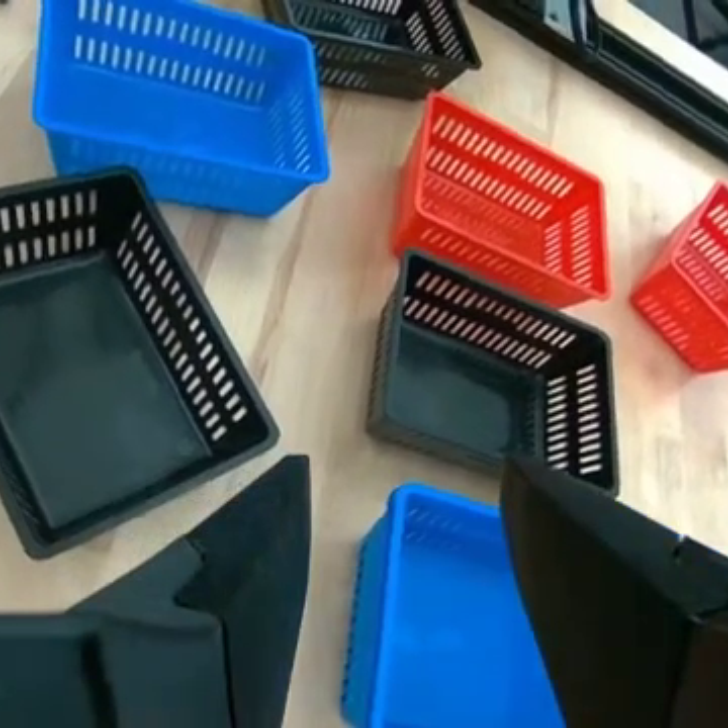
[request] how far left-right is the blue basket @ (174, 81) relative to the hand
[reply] 11.9 cm to the left
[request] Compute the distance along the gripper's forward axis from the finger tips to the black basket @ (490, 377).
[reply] 31.0 cm
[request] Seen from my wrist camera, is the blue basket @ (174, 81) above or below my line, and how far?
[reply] 8.0 cm up
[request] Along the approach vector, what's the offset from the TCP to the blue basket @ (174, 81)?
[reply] 35.0 cm
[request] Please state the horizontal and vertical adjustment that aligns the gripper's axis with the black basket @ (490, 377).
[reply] 8.2 cm to the right, 10.2 cm down
